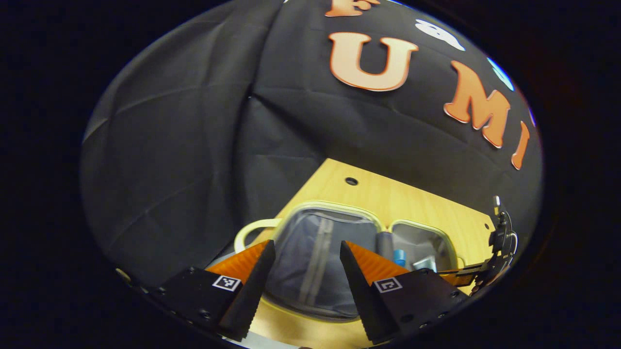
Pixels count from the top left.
[request] Range to point (x=245, y=197)?
[reply] around 102.4 centimeters
[request] camera distance: point (x=396, y=212) less than point (x=248, y=153)? Return a boolean.
[reply] true
[request] Of point (x=364, y=186) and point (x=376, y=111), which has the smaller depth?
[reply] point (x=376, y=111)
[request] what is distance of point (x=308, y=86) to the camera
[reply] around 58.2 centimeters
[request] I want to know how far point (x=253, y=68) is from the camera.
[reply] around 58.4 centimeters
[request] Checking: how far is point (x=396, y=212) from point (x=253, y=68)?
[reply] around 106.0 centimeters
[request] In the actual world, point (x=248, y=153) is how far from point (x=364, y=186)?
[reply] around 66.9 centimeters
